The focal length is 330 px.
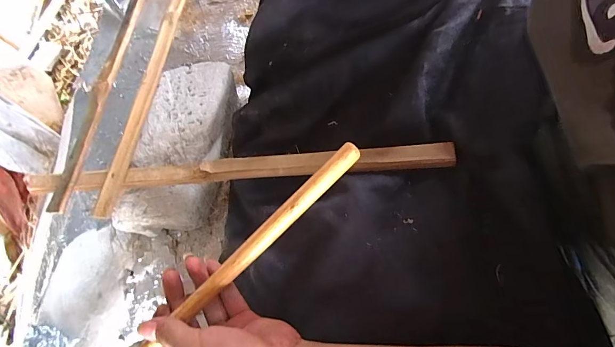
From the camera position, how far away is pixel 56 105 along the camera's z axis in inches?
42.23

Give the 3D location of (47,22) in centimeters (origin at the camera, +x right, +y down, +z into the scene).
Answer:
(-90.8, -52.7, 116.8)

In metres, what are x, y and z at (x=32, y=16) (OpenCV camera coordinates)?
(-0.933, -0.531, 1.137)

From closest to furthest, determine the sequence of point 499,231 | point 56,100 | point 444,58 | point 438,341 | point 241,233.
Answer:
point 438,341 → point 499,231 → point 444,58 → point 241,233 → point 56,100

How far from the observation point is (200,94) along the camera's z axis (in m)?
0.451

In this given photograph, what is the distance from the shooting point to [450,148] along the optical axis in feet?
1.111

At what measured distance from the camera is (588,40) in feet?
0.818

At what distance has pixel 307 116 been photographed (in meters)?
0.406

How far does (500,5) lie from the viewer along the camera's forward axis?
1.098ft

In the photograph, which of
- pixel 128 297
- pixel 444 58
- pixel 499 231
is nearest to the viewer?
pixel 499 231

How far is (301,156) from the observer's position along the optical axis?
1.230 feet

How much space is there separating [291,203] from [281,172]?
87 millimetres

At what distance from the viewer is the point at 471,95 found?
0.336m

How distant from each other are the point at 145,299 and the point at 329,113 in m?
0.351

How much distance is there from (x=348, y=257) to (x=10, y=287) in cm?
117.2

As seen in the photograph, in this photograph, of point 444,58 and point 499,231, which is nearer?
point 499,231

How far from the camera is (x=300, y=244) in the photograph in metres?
0.319

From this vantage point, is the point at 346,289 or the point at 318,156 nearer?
the point at 346,289

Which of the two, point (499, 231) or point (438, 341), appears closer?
point (438, 341)

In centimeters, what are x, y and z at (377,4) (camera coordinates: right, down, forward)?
(7.6, -18.5, 36.6)

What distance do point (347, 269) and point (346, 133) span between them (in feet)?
0.542

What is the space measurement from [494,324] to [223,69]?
16.65 inches

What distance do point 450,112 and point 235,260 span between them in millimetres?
252
